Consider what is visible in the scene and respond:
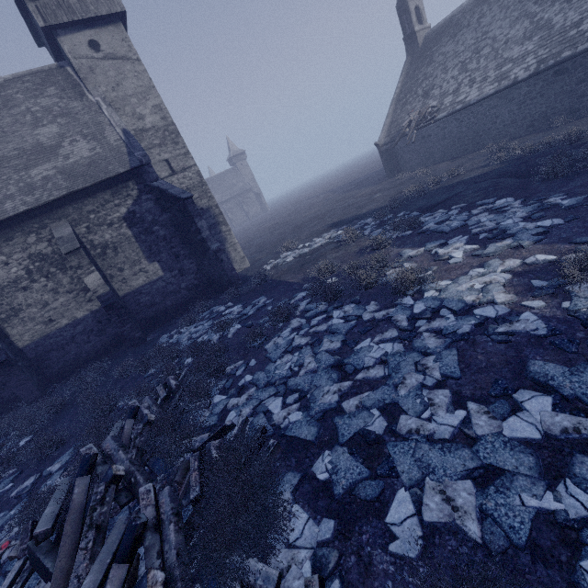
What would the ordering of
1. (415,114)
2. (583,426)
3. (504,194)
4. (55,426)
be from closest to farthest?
1. (583,426)
2. (55,426)
3. (504,194)
4. (415,114)

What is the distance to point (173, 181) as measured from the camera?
53.5 feet

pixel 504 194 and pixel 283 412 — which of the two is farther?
pixel 504 194

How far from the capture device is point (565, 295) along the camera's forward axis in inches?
178

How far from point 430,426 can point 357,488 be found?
44.4 inches

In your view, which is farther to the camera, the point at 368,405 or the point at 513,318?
the point at 513,318

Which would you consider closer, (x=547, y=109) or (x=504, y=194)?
(x=504, y=194)

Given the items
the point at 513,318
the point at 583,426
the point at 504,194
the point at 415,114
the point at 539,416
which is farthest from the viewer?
the point at 415,114

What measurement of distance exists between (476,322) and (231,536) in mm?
4555

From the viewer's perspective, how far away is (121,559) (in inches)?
133

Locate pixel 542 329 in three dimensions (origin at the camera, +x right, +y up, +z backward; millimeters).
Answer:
(3510, -500, -4152)

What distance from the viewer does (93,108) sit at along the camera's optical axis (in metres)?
14.1

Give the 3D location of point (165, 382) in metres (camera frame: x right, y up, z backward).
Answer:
(-3.43, -2.37, -7.86)

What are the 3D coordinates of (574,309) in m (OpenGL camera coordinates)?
(4.02, -0.22, -4.21)

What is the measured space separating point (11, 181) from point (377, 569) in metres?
17.3

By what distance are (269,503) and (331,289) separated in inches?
220

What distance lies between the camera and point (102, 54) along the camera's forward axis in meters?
14.3

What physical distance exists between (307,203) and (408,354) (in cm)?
4010

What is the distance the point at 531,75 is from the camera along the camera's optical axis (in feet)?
50.4

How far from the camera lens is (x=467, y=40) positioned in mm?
19891

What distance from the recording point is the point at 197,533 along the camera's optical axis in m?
3.43

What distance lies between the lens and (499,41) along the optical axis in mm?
17609

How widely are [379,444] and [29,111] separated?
1935 cm
